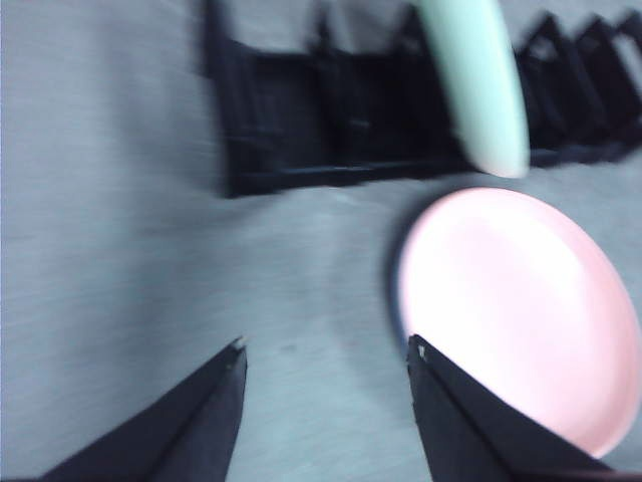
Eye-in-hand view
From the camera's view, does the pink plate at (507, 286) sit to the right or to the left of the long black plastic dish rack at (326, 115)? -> Right
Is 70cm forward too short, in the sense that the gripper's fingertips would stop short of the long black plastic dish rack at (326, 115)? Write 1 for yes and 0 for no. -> 0
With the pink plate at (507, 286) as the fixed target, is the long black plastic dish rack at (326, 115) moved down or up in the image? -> Down
